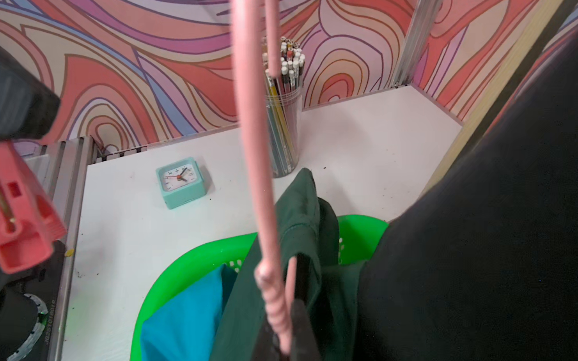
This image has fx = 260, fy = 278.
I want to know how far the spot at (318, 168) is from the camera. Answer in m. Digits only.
0.459

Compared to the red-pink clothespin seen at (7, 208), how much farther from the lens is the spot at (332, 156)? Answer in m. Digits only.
0.390

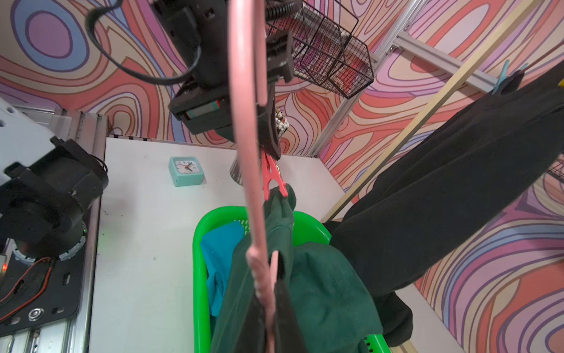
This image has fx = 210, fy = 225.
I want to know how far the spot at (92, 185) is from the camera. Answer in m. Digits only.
0.233

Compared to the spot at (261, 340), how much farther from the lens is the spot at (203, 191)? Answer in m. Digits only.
0.411

